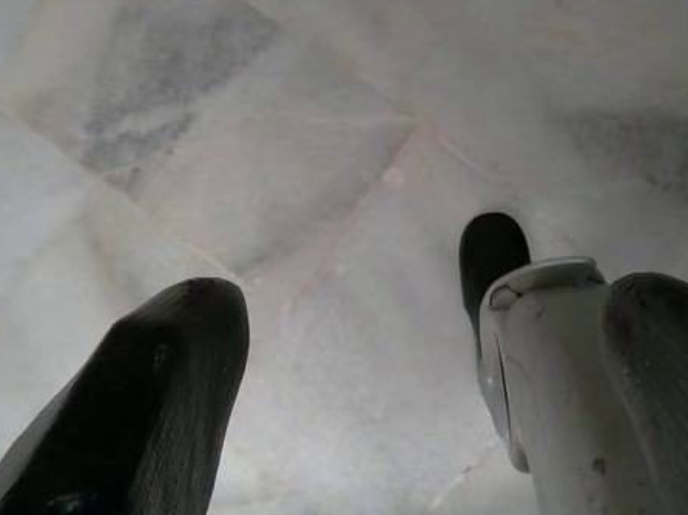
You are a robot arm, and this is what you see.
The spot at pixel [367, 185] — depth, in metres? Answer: 0.656 metres.
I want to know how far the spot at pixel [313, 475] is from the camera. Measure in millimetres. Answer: 673 millimetres.
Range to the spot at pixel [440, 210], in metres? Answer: 0.644 metres.
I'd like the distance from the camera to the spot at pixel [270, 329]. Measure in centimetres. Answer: 67.6 centimetres.
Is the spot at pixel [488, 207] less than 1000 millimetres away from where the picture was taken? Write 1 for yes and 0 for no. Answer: 1
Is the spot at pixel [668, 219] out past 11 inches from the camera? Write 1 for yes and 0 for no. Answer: 1
